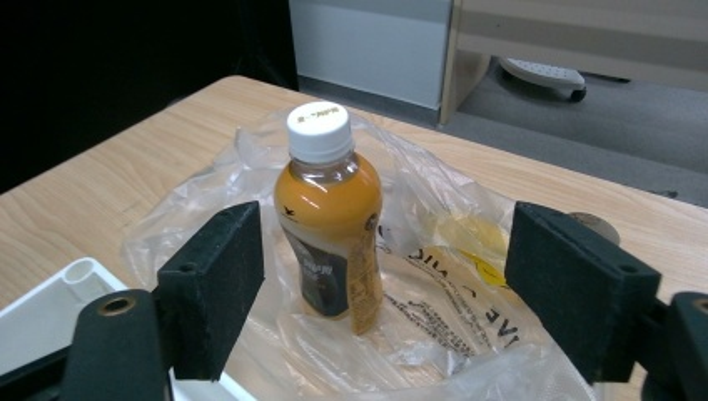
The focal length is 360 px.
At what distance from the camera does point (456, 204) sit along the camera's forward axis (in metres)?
0.247

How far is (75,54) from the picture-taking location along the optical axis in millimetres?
1070

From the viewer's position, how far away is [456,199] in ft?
0.818

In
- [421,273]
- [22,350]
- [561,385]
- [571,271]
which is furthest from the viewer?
[421,273]

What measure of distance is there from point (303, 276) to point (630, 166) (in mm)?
1497

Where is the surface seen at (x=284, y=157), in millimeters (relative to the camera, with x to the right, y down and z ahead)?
(-53, -33, 283)

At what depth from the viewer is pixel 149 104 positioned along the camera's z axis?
1.323 m

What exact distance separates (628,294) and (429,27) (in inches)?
54.81

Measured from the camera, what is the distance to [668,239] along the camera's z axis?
31.6cm

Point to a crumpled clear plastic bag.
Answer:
(434,283)

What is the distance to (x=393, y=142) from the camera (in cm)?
28.8

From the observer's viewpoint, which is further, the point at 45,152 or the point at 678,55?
the point at 45,152

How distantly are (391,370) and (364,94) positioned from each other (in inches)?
57.93

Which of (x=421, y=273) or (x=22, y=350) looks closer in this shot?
(x=22, y=350)

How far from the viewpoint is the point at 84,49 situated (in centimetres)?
108.2

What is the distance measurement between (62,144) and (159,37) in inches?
18.59

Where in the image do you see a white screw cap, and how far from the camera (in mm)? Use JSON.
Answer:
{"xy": [319, 136], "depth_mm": 160}

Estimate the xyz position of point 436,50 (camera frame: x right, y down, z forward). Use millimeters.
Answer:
(305, -547, 1327)

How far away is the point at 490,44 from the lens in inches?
49.62
